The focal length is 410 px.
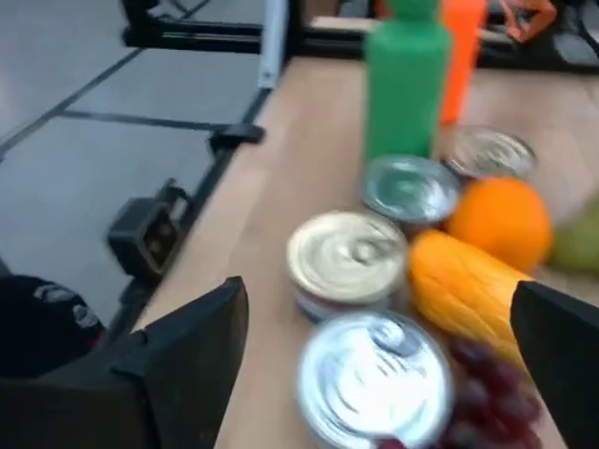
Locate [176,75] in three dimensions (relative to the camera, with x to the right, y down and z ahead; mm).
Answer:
(-753, -923, 2589)

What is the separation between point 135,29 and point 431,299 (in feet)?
2.109

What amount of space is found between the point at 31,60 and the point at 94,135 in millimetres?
1201

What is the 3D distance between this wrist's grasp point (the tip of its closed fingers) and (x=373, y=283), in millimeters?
158

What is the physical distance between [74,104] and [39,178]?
70.3 centimetres

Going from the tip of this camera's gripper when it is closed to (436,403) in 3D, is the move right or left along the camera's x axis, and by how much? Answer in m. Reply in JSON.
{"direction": "right", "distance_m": 0.051}

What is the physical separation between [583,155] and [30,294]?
0.729 metres

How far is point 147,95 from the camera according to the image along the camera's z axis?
7.907 feet

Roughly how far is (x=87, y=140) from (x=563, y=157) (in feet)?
7.089

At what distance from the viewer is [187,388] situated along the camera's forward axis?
7.5 cm

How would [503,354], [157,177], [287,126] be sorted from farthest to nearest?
1. [157,177]
2. [287,126]
3. [503,354]

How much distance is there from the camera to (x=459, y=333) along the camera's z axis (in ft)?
0.820

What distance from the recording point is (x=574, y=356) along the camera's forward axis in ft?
0.245

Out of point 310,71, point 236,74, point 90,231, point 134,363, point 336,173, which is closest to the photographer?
point 134,363

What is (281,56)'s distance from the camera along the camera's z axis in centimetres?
56.6

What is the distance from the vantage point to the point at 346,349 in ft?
0.779

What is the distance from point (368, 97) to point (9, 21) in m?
4.077

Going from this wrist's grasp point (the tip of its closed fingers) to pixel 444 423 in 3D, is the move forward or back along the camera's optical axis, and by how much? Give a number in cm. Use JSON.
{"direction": "forward", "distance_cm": 9.3}

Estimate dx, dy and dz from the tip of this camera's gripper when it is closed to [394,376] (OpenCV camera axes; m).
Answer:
(0.033, 0.066, 0.116)

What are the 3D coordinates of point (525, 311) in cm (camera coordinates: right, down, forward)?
(5.4, 2.1, 9.2)

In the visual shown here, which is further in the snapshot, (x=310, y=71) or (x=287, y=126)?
(x=310, y=71)

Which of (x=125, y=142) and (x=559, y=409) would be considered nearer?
(x=559, y=409)

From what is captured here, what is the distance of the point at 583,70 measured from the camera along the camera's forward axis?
0.538 meters

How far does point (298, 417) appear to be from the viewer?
24.3cm

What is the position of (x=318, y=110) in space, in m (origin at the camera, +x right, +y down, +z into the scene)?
(0.025, -0.142, 0.506)

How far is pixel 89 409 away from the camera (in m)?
0.051
